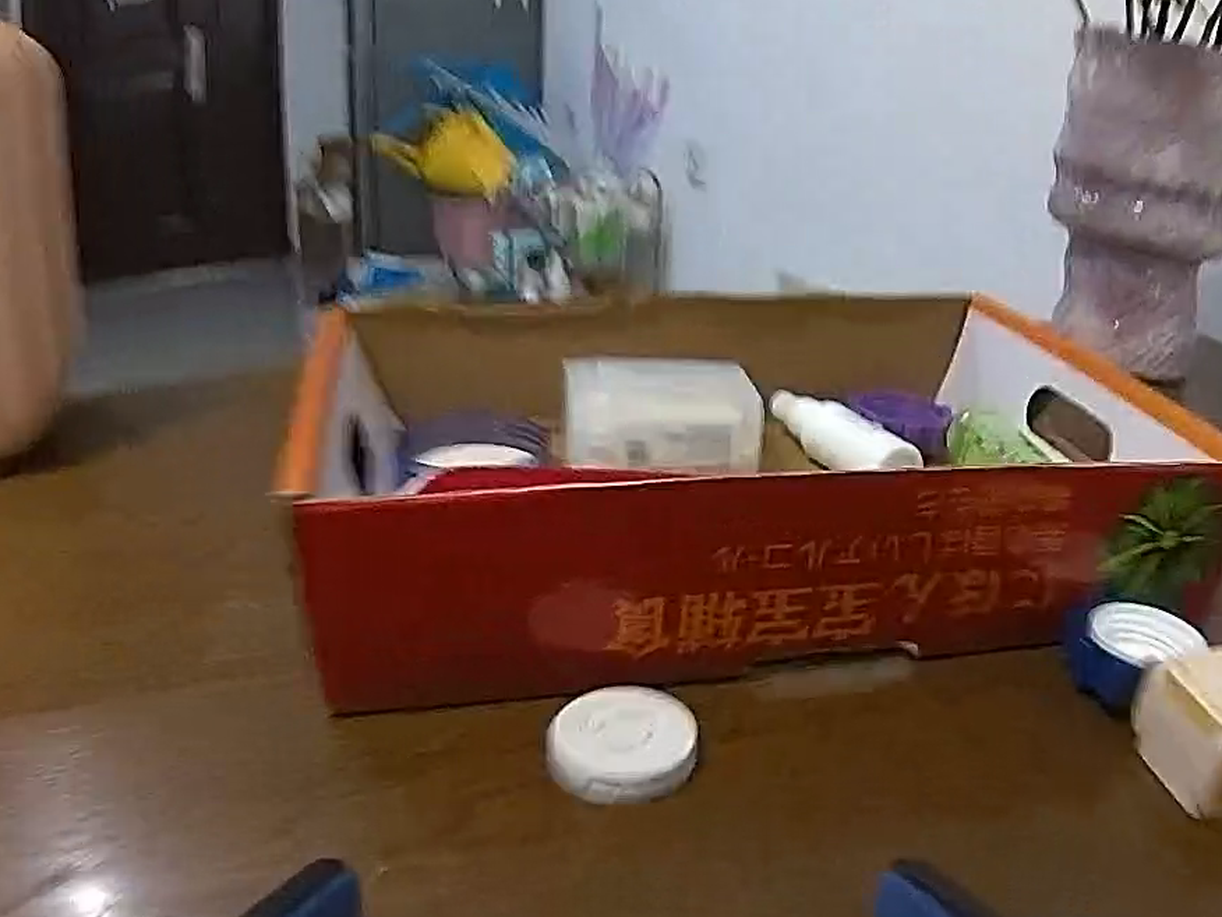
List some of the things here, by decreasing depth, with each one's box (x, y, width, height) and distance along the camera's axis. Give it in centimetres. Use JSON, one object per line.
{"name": "purple tape roll", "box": [843, 389, 110, 74], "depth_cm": 48.0}
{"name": "purple tape roll", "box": [399, 409, 151, 73], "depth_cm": 47.9}
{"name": "white bottle", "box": [770, 391, 152, 79], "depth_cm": 45.8}
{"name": "white box", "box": [564, 357, 200, 118], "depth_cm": 43.8}
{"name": "blue tape roll", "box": [1063, 602, 144, 114], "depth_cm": 30.8}
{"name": "white round disc", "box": [547, 687, 152, 117], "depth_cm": 28.6}

